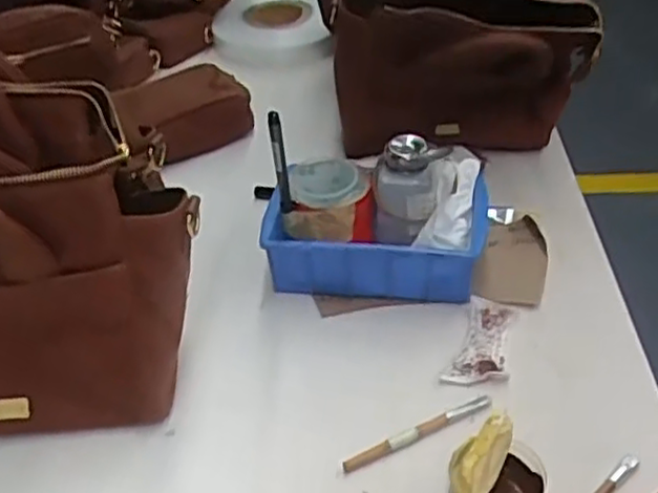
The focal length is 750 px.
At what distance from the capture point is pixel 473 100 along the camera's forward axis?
85.5 cm

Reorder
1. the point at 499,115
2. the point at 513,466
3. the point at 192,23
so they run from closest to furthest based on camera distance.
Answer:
the point at 513,466 < the point at 499,115 < the point at 192,23

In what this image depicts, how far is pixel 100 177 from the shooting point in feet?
1.64

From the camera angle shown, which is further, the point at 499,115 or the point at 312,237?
the point at 499,115

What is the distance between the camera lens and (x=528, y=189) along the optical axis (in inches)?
39.08

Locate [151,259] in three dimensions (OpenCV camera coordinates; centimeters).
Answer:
(-12.4, 1.0, 53.5)

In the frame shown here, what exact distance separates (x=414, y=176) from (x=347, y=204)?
65mm

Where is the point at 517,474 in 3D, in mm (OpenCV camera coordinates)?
(132, 159, 509)

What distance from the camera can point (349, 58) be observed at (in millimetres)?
800

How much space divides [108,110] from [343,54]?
287mm

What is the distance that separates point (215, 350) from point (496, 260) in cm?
29.2

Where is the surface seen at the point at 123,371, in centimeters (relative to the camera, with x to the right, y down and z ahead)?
(-15.1, 9.2, 55.8)

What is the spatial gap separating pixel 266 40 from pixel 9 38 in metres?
0.37

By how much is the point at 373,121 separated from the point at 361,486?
1.611 feet

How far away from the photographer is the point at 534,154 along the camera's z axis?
2.959 ft

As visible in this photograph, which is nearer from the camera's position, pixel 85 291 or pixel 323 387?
pixel 85 291

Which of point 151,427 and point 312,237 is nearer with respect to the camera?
point 151,427

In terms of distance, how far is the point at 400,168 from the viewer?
0.69 metres

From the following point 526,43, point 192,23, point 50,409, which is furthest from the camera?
point 192,23

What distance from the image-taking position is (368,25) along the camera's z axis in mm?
730

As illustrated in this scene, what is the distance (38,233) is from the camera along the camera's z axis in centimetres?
51.4

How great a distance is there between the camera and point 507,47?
74.7 centimetres

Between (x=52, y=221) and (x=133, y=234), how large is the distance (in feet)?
0.17
